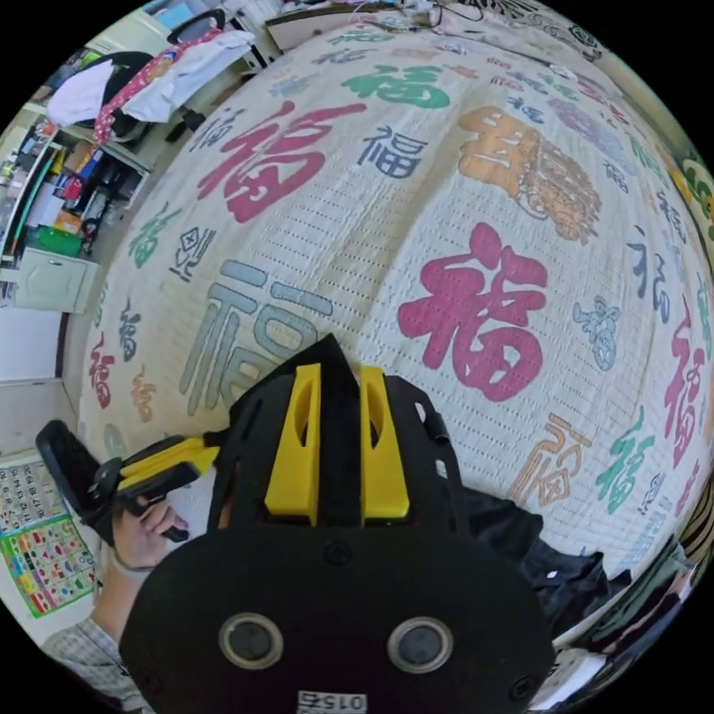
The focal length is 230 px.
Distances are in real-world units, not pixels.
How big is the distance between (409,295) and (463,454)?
143mm

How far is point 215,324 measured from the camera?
22.7 cm

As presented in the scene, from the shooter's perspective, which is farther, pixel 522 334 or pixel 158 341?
pixel 158 341

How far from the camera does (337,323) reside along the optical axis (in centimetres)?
20.3

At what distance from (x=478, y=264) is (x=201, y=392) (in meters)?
0.311

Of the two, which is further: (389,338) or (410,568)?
(389,338)

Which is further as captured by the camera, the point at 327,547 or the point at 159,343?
the point at 159,343

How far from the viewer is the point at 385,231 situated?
0.648ft

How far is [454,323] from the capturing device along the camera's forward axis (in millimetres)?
186

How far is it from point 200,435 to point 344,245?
0.843 ft

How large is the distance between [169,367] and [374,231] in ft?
0.936

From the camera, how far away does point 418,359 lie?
0.625 ft

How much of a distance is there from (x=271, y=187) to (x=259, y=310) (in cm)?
15.2

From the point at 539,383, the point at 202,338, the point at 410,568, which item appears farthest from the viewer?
the point at 202,338

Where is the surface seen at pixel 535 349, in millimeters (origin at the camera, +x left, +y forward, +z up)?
(-156, 172, 9)

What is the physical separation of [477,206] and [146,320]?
429 millimetres

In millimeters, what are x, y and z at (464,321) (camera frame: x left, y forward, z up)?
(-90, 184, 31)

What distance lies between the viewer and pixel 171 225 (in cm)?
25.4

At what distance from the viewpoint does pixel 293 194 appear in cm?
21.6

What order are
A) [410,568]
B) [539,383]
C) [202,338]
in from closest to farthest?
1. [410,568]
2. [539,383]
3. [202,338]

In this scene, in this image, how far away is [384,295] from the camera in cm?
19.7

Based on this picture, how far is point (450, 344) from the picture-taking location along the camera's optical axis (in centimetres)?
18.6

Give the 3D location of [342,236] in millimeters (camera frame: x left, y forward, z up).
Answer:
(12, 204, 112)
